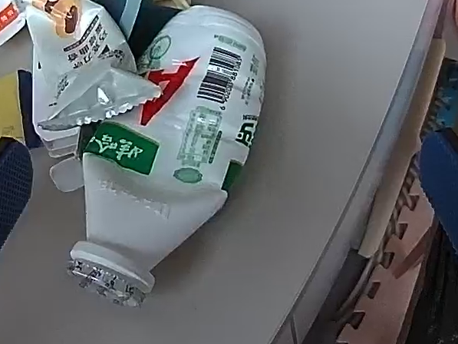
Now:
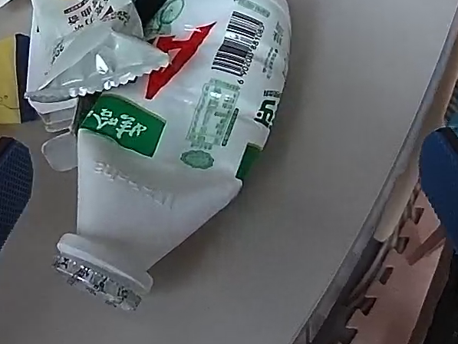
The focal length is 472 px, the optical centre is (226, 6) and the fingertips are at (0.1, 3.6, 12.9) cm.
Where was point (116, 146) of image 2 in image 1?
[117, 166]
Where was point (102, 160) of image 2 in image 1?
[106, 178]
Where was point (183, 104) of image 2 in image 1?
[174, 128]
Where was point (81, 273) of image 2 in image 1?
[94, 274]
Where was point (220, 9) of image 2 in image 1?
[202, 45]
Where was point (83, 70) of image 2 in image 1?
[87, 102]
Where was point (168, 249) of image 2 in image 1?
[166, 252]
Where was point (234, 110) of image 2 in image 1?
[217, 133]
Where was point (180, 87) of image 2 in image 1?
[170, 114]
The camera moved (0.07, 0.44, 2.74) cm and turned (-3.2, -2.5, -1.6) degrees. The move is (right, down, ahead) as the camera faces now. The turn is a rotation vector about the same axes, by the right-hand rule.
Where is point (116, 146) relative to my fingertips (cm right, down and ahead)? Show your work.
Same point in image 1: (117, 166)
Lens distortion: too large to triangulate
Depth ≈ 15.6 cm
Right of the camera ≈ -3.8 cm
Down from the camera ≈ 4.9 cm
Offset = (right, down, depth) − fingertips = (-3.8, 4.9, 15.6) − (0.1, 3.6, 12.9) = (-3.9, 1.3, 2.7) cm
Would closing now pinch that exact spot? no
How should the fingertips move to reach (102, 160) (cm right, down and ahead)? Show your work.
Same point in image 1: (106, 178)
Lens distortion: too large to triangulate
Depth ≈ 14.7 cm
Right of the camera ≈ -4.1 cm
Down from the camera ≈ 5.1 cm
Offset = (right, down, depth) − fingertips = (-4.1, 5.1, 14.7) − (0.1, 3.6, 12.9) = (-4.2, 1.5, 1.8) cm
Would closing now pinch that exact spot? no
